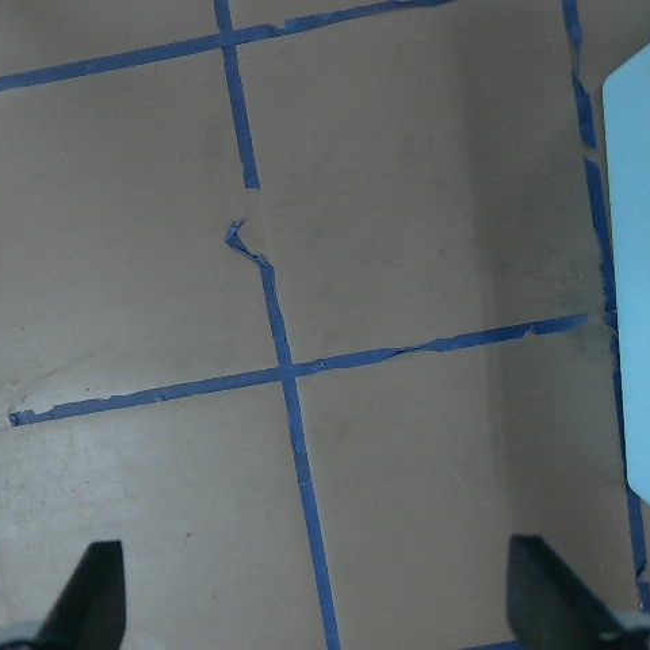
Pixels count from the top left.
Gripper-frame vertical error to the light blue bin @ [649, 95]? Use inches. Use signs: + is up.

7

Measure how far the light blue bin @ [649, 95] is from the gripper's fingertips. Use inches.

15

